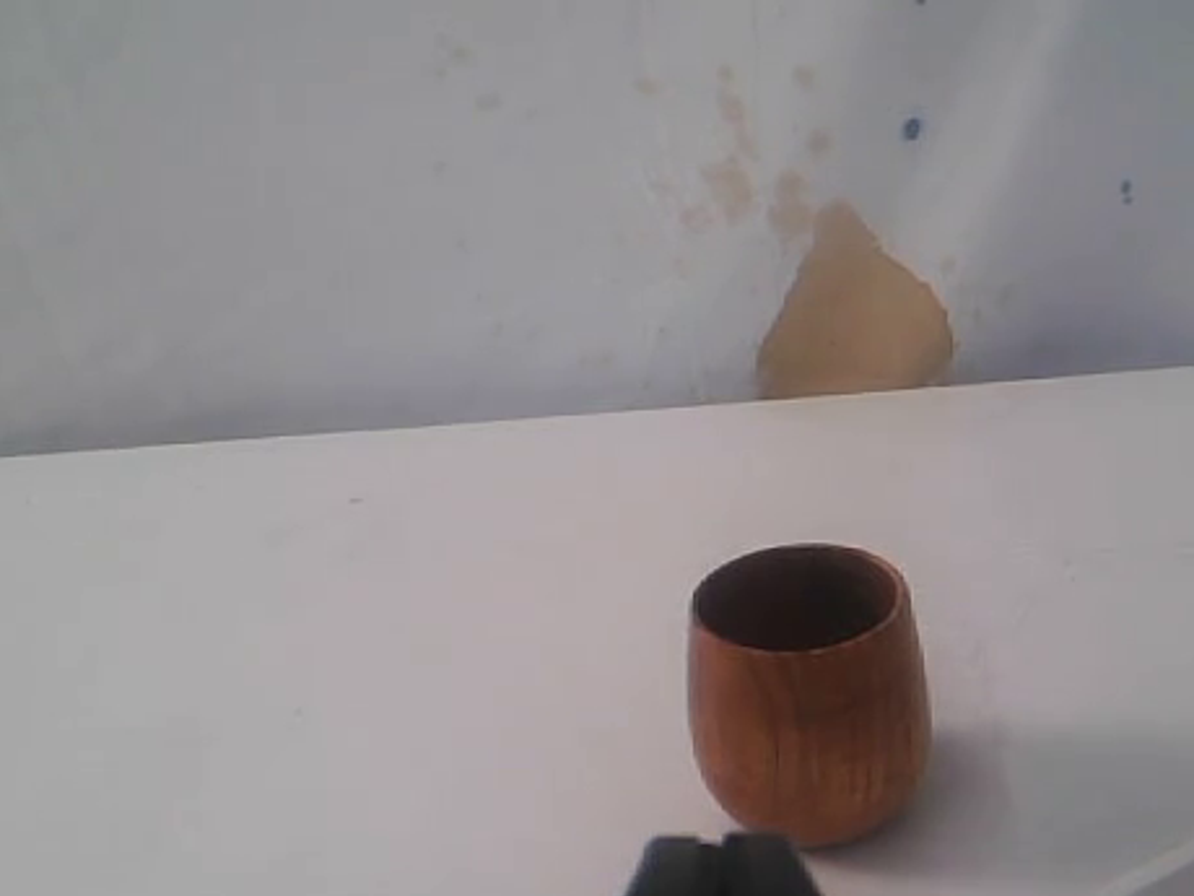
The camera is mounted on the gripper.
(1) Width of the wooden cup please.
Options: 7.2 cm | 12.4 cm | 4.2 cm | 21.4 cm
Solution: 7.2 cm
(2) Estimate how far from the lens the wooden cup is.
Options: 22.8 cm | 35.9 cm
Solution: 35.9 cm
